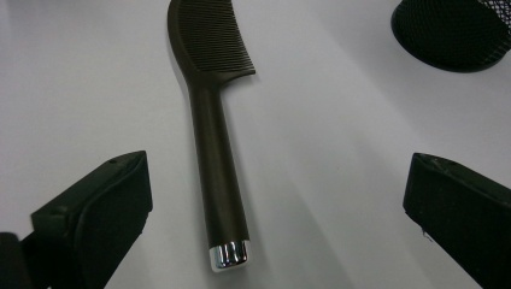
With the comb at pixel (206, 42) as the reference, is the handle down or up on screen?
=> down
The comb is fixed in place. Closer to the camera or farther from it: which way does the handle have to go to reach it?
=> farther
Can you confirm whether the handle is narrower than 1.7 in?
=> Yep
